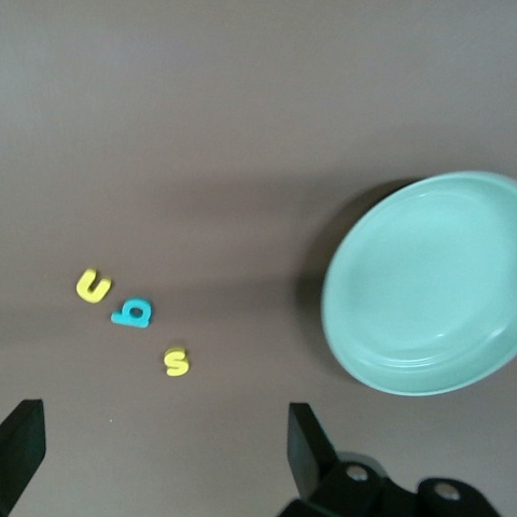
(1) Distance from the jaw tips to the green plate at 430,295 along the approach axis?
Solution: 20.3 cm
(2) gripper has to go left to reach the green plate at 430,295? (yes/no)
Solution: No
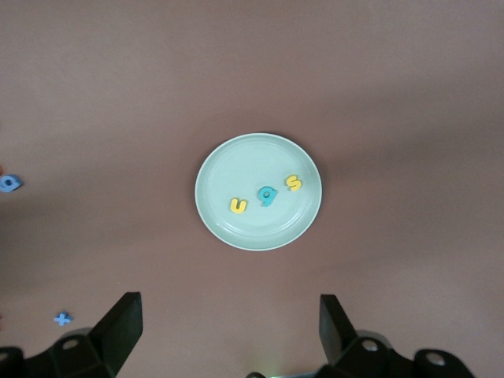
(3) Distance from the jaw tips to the green plate at 250,161 along the approach axis?
Solution: 32.5 cm
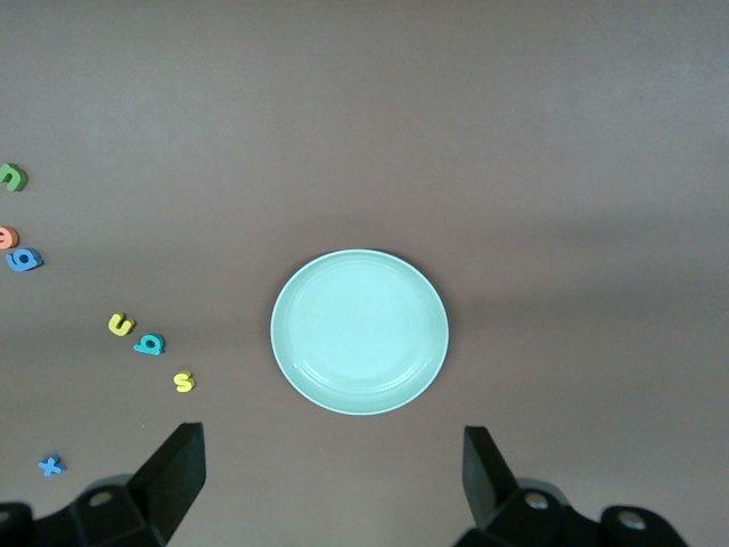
(4) Distance from the jaw tips to the blue plate at 360,321 along the approach axis?
Solution: 34.8 cm
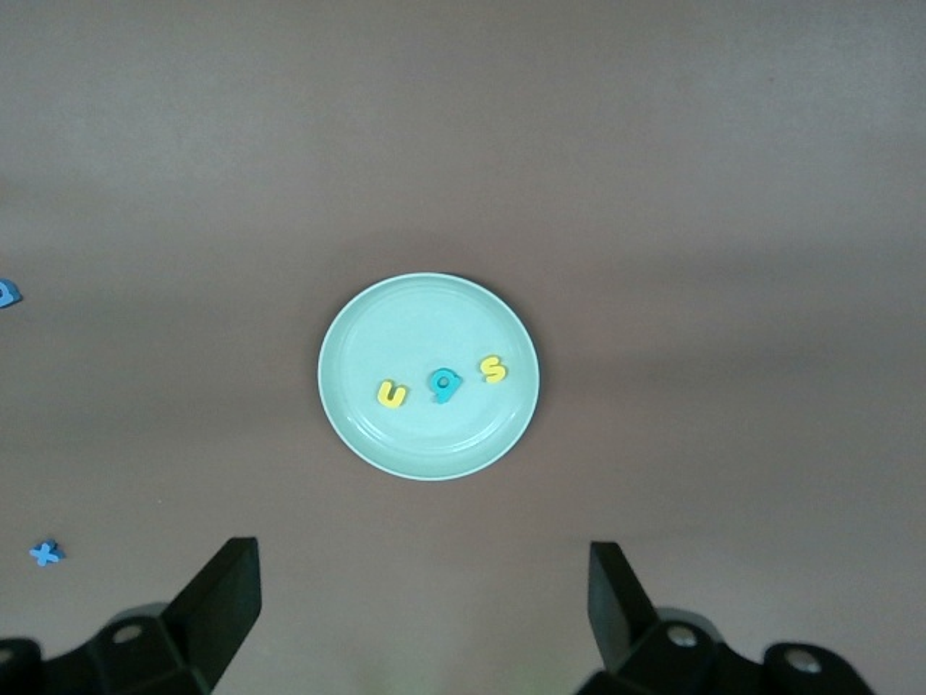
(5) Distance from the jaw tips to the blue plate at 428,369 along the approach axis?
Solution: 36.2 cm
